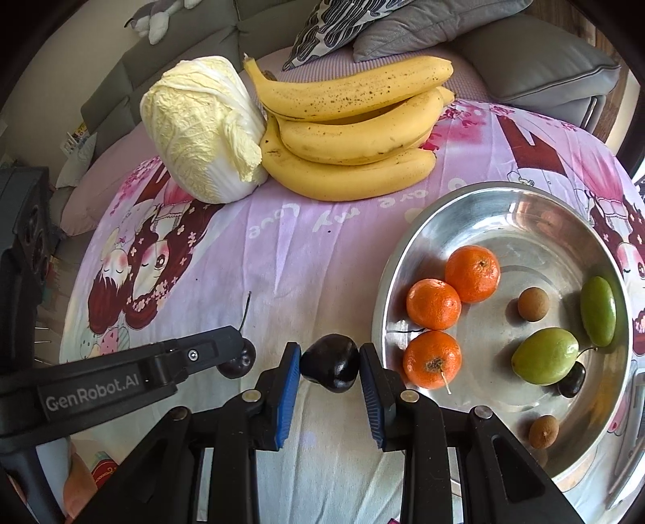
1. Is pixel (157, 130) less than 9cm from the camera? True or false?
false
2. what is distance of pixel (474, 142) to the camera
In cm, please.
22.0cm
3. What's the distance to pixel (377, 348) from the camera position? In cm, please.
14.5cm
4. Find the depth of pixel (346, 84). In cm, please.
15.7cm
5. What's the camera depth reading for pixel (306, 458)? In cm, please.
15.2cm
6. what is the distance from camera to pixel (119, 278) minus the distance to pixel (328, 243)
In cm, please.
7.6cm
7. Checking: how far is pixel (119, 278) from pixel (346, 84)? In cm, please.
40.6cm
